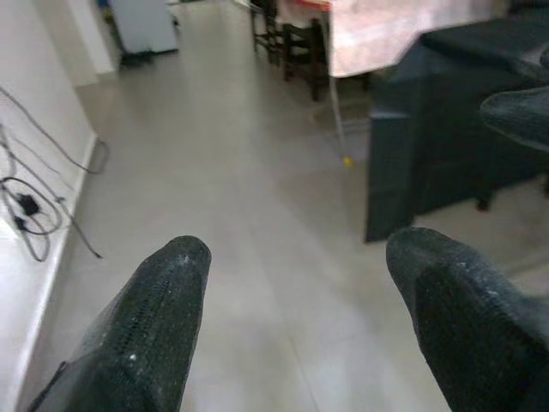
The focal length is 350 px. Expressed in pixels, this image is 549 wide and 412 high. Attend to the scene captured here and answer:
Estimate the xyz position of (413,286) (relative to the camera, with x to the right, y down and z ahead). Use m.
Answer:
(0.032, 0.019, 0.082)

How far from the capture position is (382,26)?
1004 mm

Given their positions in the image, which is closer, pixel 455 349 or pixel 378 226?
pixel 455 349

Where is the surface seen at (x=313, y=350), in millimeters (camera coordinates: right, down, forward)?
(90, 368, 893)

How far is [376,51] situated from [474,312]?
1133 mm

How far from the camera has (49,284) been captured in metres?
1.04

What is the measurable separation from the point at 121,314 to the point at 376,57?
1.16 meters

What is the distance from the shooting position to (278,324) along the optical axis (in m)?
0.95

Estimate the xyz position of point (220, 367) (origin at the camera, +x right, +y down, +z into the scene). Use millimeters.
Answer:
(-146, 409, 886)

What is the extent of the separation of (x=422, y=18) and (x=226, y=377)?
1125 mm

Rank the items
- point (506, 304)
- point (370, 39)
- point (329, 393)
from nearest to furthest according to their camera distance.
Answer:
point (506, 304)
point (329, 393)
point (370, 39)

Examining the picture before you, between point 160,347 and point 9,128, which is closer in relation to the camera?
point 160,347

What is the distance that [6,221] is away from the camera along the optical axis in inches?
35.84

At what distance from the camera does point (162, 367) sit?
64 millimetres

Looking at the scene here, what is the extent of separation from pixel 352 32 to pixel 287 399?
0.99 metres

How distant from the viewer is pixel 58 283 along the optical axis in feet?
3.56

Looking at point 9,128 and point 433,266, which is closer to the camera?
point 433,266

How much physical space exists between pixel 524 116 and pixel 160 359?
17.6 cm

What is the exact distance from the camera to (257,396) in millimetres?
833

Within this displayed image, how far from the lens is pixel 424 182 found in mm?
926

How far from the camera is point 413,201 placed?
0.95 meters

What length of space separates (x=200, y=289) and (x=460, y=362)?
60mm

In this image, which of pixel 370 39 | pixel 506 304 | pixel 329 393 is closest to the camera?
pixel 506 304
